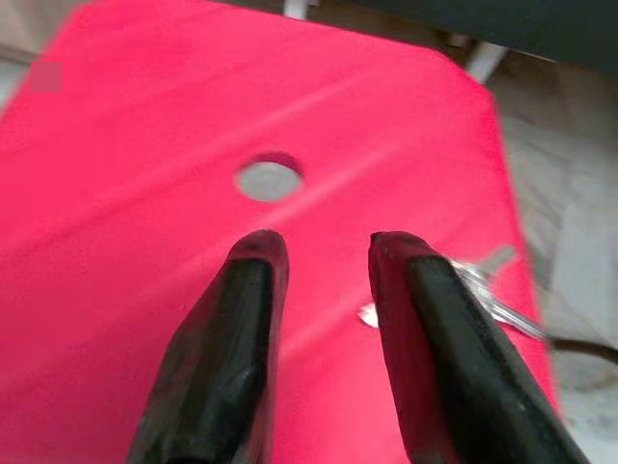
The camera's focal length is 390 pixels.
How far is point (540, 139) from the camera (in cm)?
86.8
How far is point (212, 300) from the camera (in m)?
0.065
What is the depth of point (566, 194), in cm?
83.9
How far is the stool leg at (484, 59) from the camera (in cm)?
79.5
